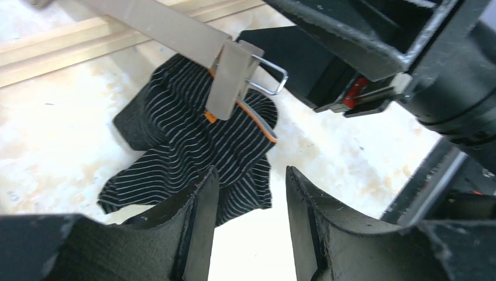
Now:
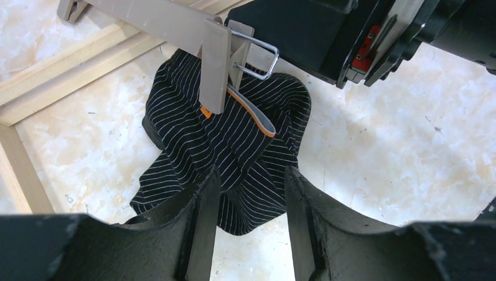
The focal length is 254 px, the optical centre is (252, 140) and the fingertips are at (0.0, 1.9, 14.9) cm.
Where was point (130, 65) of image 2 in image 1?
[100, 60]
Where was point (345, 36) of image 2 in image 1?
[329, 75]
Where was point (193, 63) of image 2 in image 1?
[198, 72]
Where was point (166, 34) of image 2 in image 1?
[176, 43]
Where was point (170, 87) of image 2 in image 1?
[167, 91]
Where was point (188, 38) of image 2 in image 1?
[202, 52]
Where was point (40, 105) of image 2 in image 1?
out of view
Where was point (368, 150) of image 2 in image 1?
[313, 161]
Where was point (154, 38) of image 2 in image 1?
[135, 37]
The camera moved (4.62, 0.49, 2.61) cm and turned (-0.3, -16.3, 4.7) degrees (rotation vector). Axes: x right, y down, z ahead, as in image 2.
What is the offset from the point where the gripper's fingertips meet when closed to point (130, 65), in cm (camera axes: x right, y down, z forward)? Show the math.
In image 1: (100, 60)
Lens distortion: small
Without the rotation = (100, 60) rotated by (0.3, 16.3, -4.7) degrees = (181, 76)
Disparity in x = 181 - 130 = 51 px
Pixels from centre = 181 - 252 = -71 px
Depth = (focal length * move right - pixels from centre * move ahead) / disparity = (254 * 4.62 - (-71) * 2.61) / 51 = (1173.48 - (-185.31)) / 51 = 1358.79 / 51 = 26.6 cm
Right of the camera ~ -13.0 cm
Down from the camera ~ -7.9 cm
From the fingertips = (right, down, depth) - fingertips = (-13.0, -7.9, 26.6) - (0.0, 1.9, 14.9) = (-13.0, -9.8, 11.7) cm
Between the fingers? no
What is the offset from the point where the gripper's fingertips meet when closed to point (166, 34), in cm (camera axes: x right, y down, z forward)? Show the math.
In image 1: (176, 43)
Lens distortion: small
Without the rotation = (176, 43) rotated by (0.3, 16.3, -4.7) degrees = (243, 49)
Disparity in x = 243 - 166 = 77 px
Pixels from centre = 243 - 252 = -9 px
Depth = (focal length * move right - pixels from centre * move ahead) / disparity = (254 * 4.62 - (-9) * 2.61) / 77 = (1173.48 - (-23.49)) / 77 = 1196.97 / 77 = 15.5 cm
Right of the camera = (x - centre x) * depth / focal length = (166 - 252) * 15.5 / 254 = -5.2 cm
Down from the camera = (y - centre y) * depth / focal length = (34 - 140) * 15.5 / 254 = -6.5 cm
From the fingertips = (right, down, depth) - fingertips = (-5.2, -6.5, 15.5) - (0.0, 1.9, 14.9) = (-5.2, -8.4, 0.6) cm
Between the fingers? no
